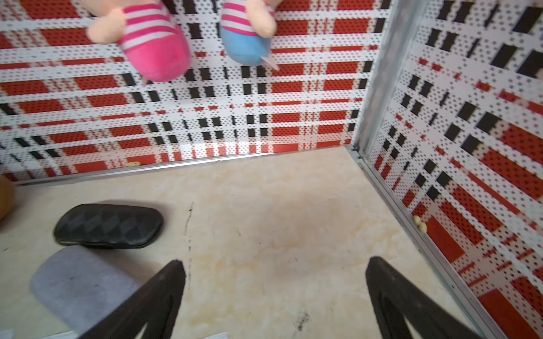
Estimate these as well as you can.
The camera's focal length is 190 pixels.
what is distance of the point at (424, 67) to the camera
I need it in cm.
Roughly 34 centimetres.

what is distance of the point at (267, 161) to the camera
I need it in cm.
Roughly 45 centimetres.

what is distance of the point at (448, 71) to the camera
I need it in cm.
Roughly 30 centimetres.

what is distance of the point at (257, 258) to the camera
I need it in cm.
Roughly 29 centimetres.

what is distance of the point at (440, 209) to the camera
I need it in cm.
Roughly 34 centimetres.

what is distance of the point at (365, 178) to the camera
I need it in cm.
Roughly 41 centimetres.

